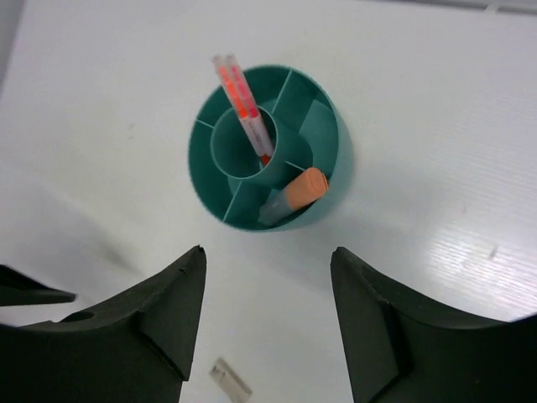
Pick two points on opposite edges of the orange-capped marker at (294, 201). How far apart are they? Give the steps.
Actual size ≈ 2.3 cm
Endpoints: (284, 188), (300, 209)
Size in pixels = √((300 - 284)² + (209 - 188)²) = 26 px
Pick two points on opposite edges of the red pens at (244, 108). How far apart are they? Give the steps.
Actual size ≈ 1.8 cm
Endpoints: (236, 113), (255, 103)
Size in pixels = √((255 - 236)² + (113 - 103)²) = 21 px
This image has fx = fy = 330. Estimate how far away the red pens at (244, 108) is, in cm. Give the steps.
Depth = focal length × actual size / size in pixels = 330 × 1.8 / 21 = 28.3 cm
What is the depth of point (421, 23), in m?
0.33
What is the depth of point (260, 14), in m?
0.41
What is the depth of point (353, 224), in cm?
34.8
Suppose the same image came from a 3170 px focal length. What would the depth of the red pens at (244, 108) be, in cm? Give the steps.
Depth = focal length × actual size / size in pixels = 3170 × 1.8 / 21 = 271.7 cm
